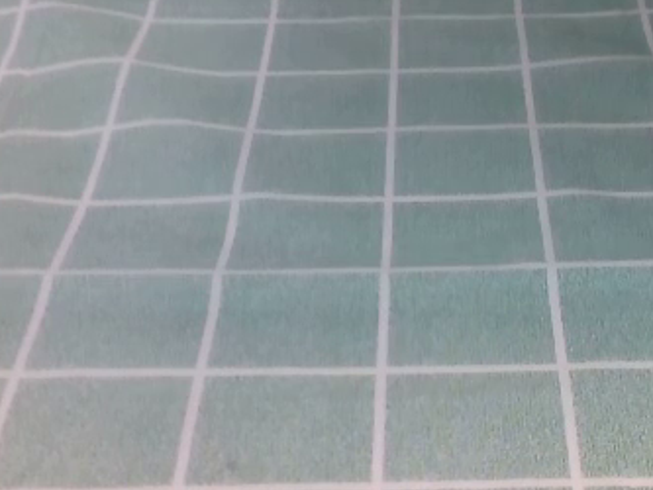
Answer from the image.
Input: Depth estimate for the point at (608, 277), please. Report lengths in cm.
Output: 32.7 cm
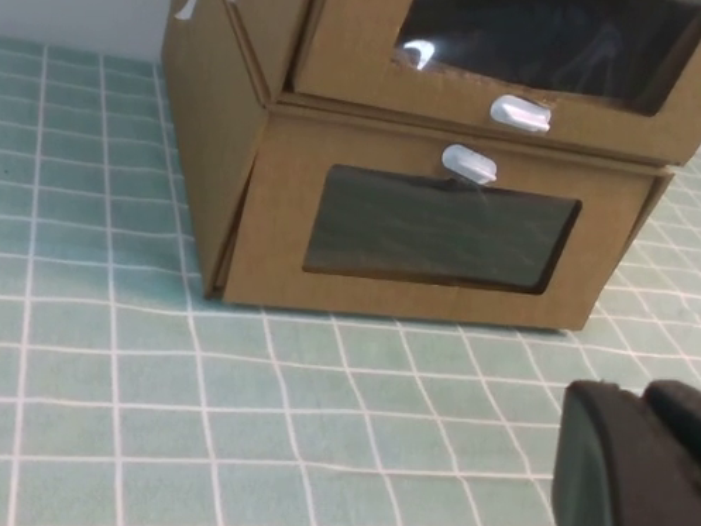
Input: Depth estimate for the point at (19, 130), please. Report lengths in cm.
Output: 60.5 cm
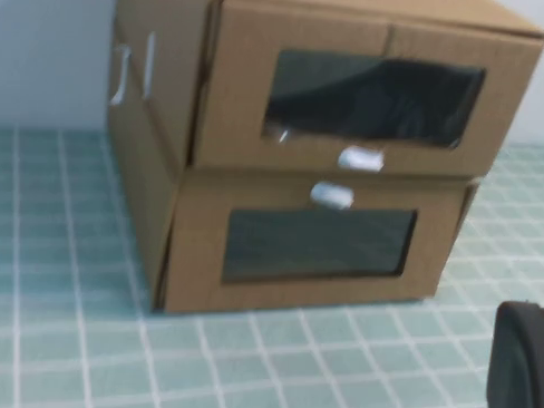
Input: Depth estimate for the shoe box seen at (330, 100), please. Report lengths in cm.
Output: 49.6 cm
